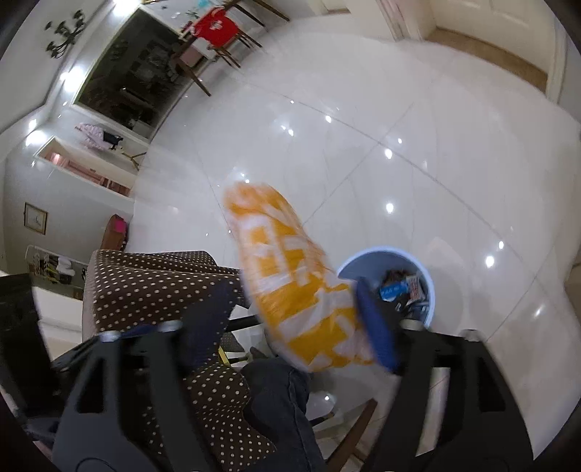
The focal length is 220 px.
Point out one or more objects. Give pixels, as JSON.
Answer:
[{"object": "yellow-and-white plastic bag", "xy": [291, 276]}]

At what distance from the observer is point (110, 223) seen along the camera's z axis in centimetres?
243.9

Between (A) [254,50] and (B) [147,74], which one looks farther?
(B) [147,74]

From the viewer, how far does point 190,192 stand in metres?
1.659

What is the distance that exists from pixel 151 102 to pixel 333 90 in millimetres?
4762

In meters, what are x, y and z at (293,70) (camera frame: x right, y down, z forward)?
(0.016, -1.155, 1.403)

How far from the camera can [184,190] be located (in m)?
1.738

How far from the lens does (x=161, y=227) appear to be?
6.027ft

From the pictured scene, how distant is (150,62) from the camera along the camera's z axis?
10.233 ft

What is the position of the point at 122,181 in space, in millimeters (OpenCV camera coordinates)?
(-3123, -798, 3267)

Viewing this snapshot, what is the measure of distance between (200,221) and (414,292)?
1311mm

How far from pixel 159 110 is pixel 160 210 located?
346.4 centimetres

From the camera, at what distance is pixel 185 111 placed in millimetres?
2692

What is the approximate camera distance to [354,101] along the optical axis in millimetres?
977

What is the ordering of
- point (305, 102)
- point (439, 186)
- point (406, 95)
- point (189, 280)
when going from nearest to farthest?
1. point (189, 280)
2. point (439, 186)
3. point (406, 95)
4. point (305, 102)

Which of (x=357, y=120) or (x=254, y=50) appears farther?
(x=254, y=50)

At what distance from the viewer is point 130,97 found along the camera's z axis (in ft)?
10.992

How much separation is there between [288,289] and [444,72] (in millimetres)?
1242
